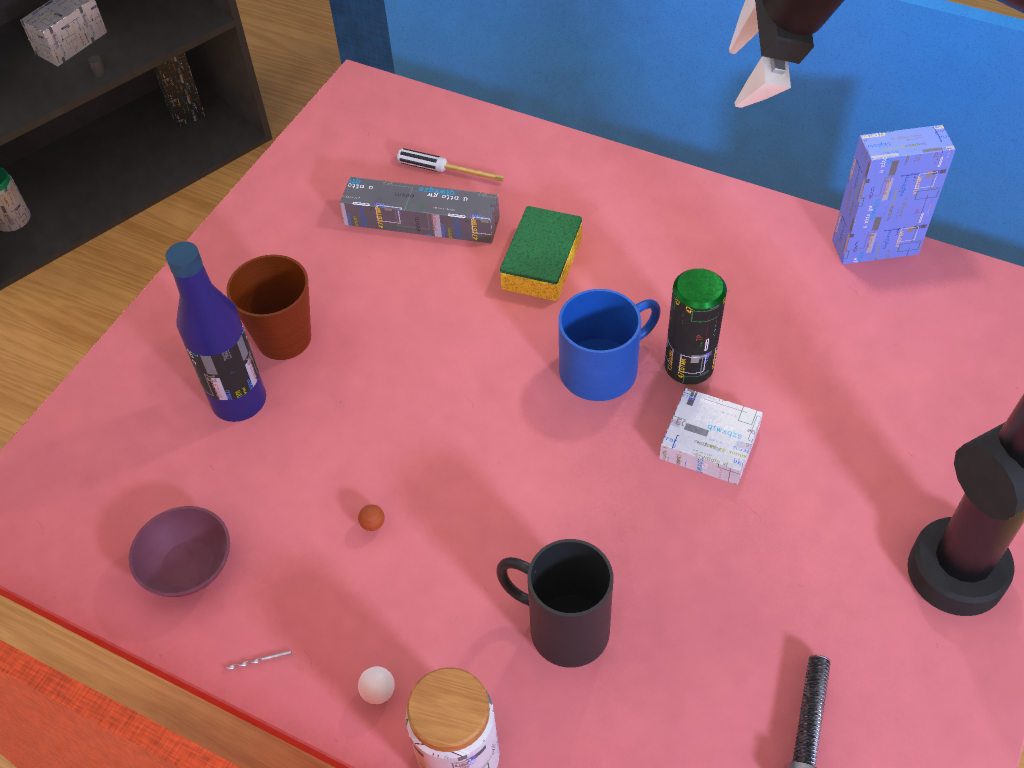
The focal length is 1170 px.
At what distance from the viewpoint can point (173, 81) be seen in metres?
2.529

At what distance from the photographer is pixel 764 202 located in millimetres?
1408

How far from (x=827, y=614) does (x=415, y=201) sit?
2.153ft

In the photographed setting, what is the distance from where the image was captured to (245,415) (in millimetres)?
1243

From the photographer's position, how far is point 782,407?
1.232 m

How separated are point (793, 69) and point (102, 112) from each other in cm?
177.1

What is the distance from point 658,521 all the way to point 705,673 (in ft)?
0.528

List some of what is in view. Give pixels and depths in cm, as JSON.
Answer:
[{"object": "jar", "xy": [452, 721], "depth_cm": 92.0}, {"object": "mug", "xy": [602, 330], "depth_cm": 127.8}]

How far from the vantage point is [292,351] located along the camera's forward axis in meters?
1.285

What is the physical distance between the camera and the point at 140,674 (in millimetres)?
1872

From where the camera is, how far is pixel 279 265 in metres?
1.271

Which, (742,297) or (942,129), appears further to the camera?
(742,297)

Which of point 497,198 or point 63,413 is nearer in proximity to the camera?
point 63,413

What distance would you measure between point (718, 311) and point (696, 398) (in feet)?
0.330

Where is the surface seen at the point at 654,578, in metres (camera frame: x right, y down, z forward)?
(0.136, 0.186, 1.121)

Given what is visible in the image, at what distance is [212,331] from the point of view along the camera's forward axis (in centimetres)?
113.3

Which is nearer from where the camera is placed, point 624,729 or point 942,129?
point 624,729

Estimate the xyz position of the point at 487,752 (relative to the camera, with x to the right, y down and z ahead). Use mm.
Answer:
(-20, 300, 956)
